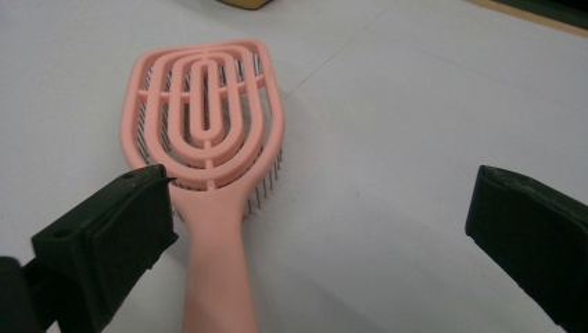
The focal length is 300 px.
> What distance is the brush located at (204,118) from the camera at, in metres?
around 0.143 m
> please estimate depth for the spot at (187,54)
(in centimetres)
around 17.3 cm
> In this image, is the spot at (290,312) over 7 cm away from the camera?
yes
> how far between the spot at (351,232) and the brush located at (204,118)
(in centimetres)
around 8.9 cm
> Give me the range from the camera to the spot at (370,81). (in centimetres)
around 22.7 cm
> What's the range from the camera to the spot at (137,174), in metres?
around 0.080 m
